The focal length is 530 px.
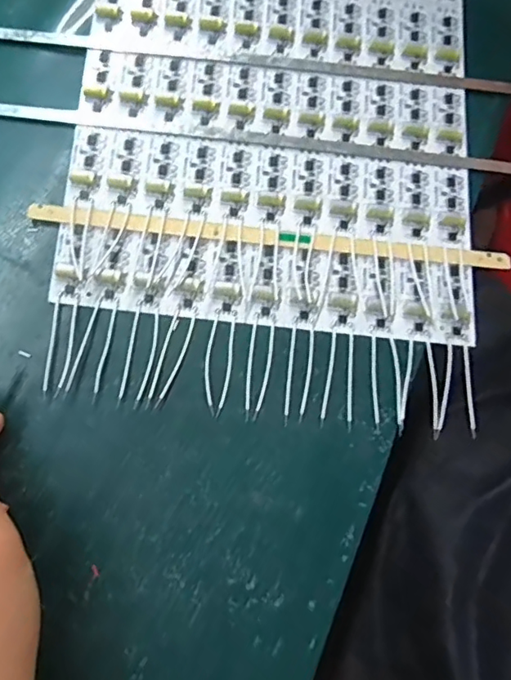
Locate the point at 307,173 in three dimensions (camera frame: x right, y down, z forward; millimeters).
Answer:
(25, -84, 262)

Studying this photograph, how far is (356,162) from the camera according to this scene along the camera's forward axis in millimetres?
267

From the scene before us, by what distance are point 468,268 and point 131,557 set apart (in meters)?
0.202

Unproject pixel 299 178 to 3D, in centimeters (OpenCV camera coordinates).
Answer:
(2.1, -8.1, 26.0)

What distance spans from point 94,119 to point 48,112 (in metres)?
0.023

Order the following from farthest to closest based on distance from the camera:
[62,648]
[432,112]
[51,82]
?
[432,112]
[51,82]
[62,648]

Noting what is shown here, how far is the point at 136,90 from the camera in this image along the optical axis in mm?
242

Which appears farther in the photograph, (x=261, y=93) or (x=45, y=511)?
(x=261, y=93)

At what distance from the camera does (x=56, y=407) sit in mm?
227

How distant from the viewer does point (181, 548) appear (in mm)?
231

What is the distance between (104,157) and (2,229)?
60 millimetres

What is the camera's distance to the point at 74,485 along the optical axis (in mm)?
227

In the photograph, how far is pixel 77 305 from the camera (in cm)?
23.2

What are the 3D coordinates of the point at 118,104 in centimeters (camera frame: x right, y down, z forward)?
(-6.8, -11.8, 24.5)

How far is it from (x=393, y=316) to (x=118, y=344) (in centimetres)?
12.9

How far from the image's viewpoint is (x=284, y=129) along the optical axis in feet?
0.856

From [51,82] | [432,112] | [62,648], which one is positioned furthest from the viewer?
[432,112]

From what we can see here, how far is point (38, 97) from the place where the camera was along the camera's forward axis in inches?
9.35

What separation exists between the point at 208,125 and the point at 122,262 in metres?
0.083

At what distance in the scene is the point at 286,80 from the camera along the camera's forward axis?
0.264 m

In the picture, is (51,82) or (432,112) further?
(432,112)

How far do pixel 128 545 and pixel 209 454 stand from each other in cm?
4.9
